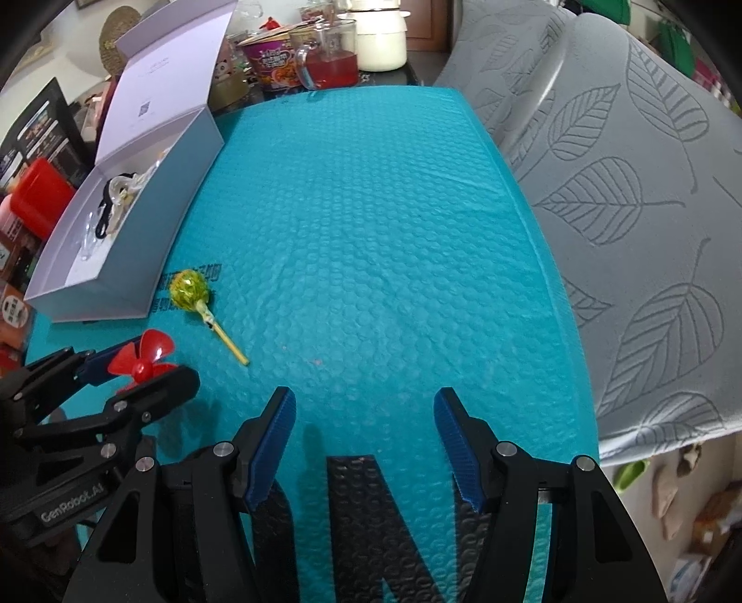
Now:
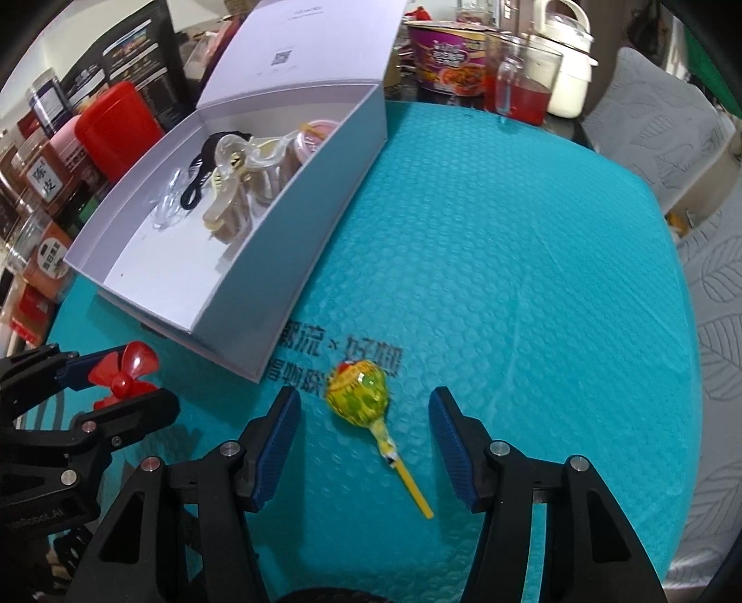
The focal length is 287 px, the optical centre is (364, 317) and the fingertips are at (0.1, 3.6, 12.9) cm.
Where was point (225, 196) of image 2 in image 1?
[116, 215]
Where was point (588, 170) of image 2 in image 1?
[390, 102]
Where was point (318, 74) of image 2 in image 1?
[169, 114]
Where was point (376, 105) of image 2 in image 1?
[205, 121]
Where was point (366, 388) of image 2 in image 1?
[184, 280]
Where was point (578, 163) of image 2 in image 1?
[382, 100]
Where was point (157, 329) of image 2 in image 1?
[92, 315]
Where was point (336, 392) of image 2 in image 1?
[173, 291]
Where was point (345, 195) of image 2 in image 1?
[191, 190]
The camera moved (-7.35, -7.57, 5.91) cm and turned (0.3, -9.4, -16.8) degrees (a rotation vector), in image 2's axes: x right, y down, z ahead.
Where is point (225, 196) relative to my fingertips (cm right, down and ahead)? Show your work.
Same point in image 1: (116, 215)
Lens distortion: too large to triangulate
Estimated depth ≈ 15.0 cm
Right of the camera ≈ -8.6 cm
Down from the camera ≈ -7.4 cm
Offset = (right, down, depth) - fingertips = (-8.6, -7.4, 15.0) - (0.1, 3.6, 12.9) = (-8.7, -11.0, 2.1) cm
Between the fingers? no
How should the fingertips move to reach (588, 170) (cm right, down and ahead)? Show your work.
Same point in image 1: (390, 102)
Lens distortion: too large to triangulate
Estimated depth ≈ 17.1 cm
Right of the camera ≈ 20.0 cm
Down from the camera ≈ -13.0 cm
Offset = (right, down, depth) - fingertips = (20.0, -13.0, 17.1) - (0.1, 3.6, 12.9) = (19.9, -16.6, 4.2) cm
Between the fingers? no
